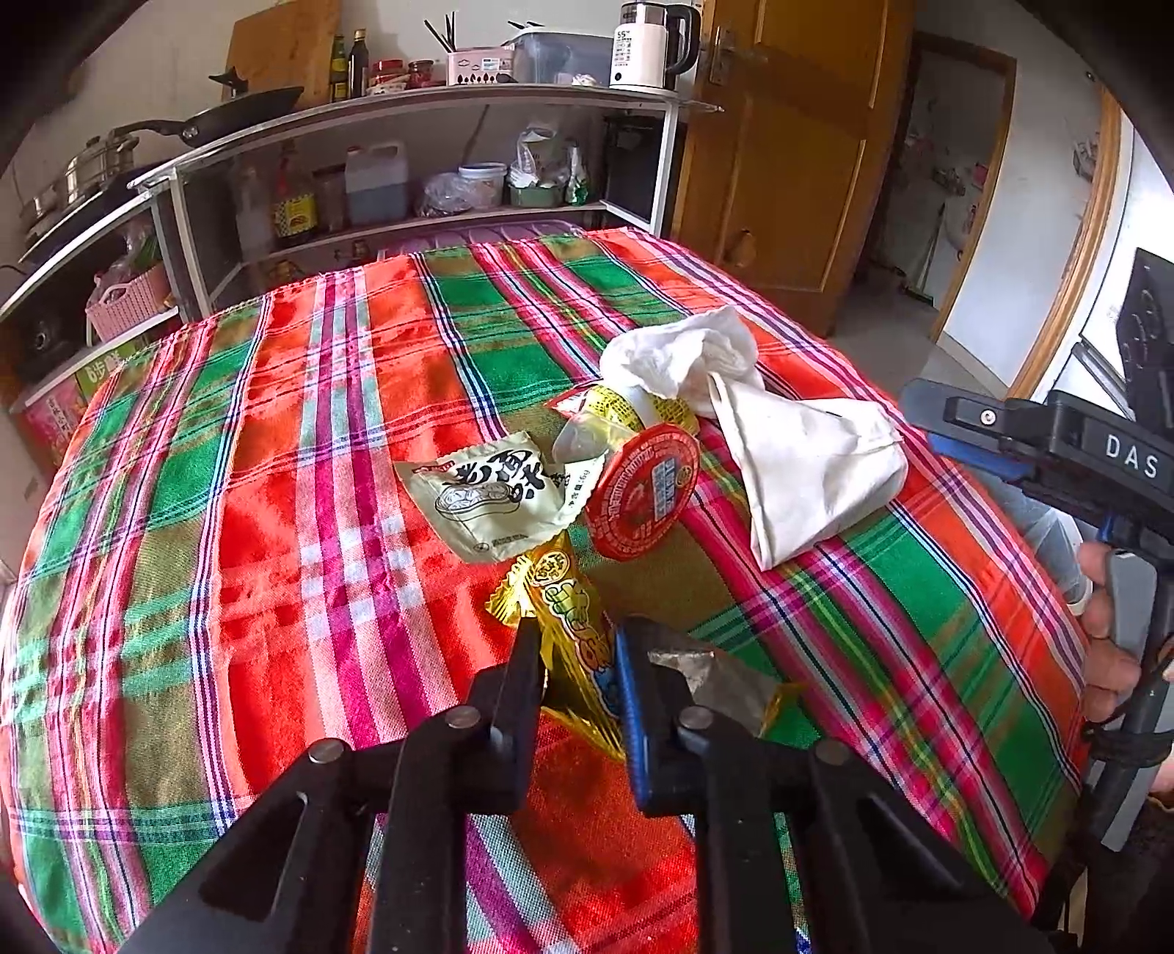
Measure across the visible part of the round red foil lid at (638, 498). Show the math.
Actual span ≈ 4.7 cm
Opposite edges: (602, 555), (683, 429)
Apparent span = √((683 - 602)² + (555 - 429)²) = 150 px
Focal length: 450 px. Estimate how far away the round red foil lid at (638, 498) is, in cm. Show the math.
Distance = focal length · actual span / apparent span = 450 · 4.7 / 150 = 14.1 cm
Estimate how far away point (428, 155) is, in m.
0.88
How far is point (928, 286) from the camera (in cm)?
243.3
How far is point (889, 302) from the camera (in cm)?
212.0
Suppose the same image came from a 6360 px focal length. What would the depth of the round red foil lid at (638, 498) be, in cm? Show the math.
Distance = focal length · actual span / apparent span = 6360 · 4.7 / 150 = 199.3 cm
